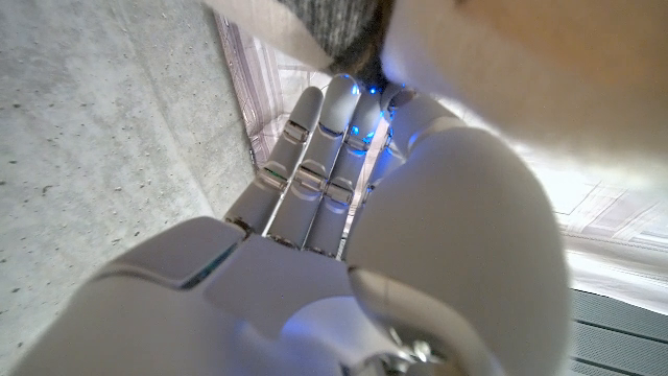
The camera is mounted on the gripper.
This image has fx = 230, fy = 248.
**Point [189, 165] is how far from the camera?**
57.6 cm

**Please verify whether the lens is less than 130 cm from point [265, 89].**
Yes

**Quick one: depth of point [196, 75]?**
55.5 cm

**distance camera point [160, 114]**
48.5 cm

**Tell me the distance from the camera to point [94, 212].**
40.1 cm

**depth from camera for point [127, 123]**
43.1 cm

